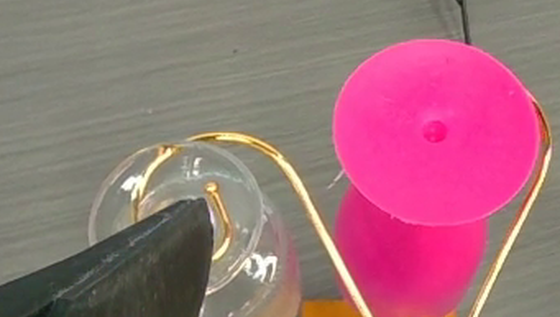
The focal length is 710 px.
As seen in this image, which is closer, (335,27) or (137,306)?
(137,306)

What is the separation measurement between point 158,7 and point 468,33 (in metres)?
0.30

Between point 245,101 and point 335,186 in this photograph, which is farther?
point 245,101

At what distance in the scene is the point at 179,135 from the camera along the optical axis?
64.8 cm

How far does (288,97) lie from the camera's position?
658 millimetres

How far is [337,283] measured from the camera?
582 millimetres

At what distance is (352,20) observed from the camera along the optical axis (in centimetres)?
69.1

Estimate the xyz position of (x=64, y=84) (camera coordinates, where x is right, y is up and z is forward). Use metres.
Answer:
(-0.185, 0.066, 0.675)

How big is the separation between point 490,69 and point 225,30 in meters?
0.46

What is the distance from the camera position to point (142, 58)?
0.68 metres

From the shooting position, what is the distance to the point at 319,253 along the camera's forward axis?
594 millimetres

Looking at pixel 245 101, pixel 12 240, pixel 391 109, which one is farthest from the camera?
pixel 245 101

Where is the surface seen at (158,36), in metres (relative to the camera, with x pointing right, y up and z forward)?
(-0.109, 0.114, 0.692)

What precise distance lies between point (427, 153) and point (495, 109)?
0.03 metres

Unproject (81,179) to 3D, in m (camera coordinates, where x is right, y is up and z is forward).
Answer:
(-0.160, -0.017, 0.635)

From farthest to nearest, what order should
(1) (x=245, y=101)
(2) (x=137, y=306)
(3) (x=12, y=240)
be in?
(1) (x=245, y=101)
(3) (x=12, y=240)
(2) (x=137, y=306)

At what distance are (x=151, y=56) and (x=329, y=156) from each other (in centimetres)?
19.1

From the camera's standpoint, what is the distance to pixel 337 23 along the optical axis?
0.69 meters

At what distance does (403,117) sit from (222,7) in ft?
1.56

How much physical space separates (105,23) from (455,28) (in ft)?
1.09

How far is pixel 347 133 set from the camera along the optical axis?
256 mm

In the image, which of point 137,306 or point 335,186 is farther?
point 335,186

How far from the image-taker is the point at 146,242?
0.413 feet
